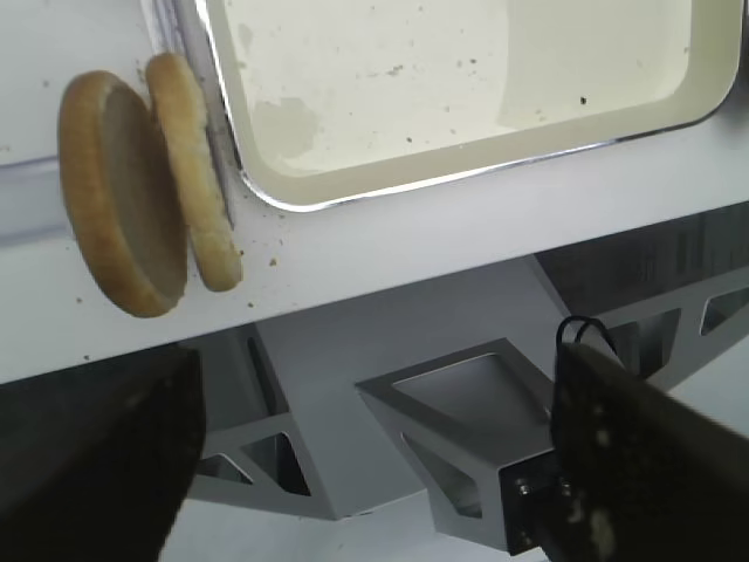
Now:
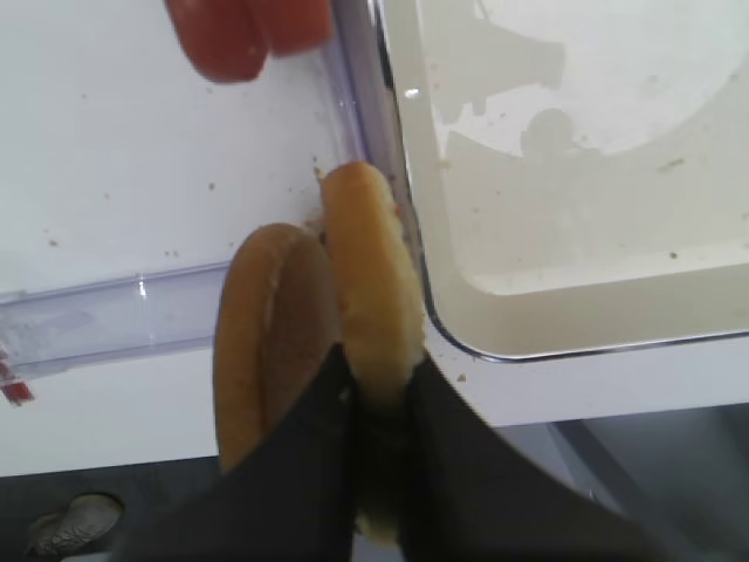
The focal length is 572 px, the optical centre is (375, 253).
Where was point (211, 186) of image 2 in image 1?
[46, 80]
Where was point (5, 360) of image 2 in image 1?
out of view
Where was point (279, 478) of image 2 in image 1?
on the gripper
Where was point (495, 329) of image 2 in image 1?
[292, 193]
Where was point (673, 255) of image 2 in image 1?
[409, 140]
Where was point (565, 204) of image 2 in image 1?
[332, 98]
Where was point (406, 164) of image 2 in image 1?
[211, 40]
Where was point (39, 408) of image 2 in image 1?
out of view
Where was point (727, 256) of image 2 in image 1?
[442, 140]
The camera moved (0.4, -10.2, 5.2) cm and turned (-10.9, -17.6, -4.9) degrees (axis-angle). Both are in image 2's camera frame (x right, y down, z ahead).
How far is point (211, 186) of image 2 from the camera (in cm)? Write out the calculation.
In image 1: (46, 80)
Lens distortion: small
Without the rotation = (46, 80) rotated by (10.9, 17.6, 4.9) degrees = (254, -40)
Shift in y = -40 - 186 = -226 px
Pixels from centre = -40 - 253 = -293 px
Depth = (focal length * move down - pixels from centre * move ahead) / shift = (572 * (-10.2) - (-293) * 5.2) / (-226) = (-5834.4 - (-1523.6)) / (-226) = -4310.8 / (-226) = 19.1 cm
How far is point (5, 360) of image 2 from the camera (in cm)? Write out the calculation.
In image 1: out of view, so can't triangulate
Depth by eye: about 23.9 cm
